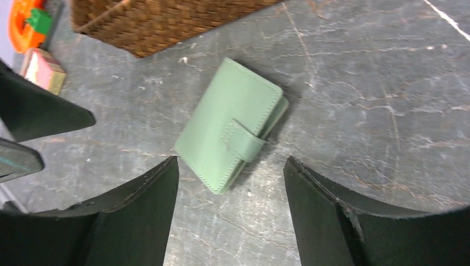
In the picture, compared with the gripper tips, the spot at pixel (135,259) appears lower.
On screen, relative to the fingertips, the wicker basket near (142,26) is higher.
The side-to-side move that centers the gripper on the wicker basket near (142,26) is 8.7 centimetres to the left.
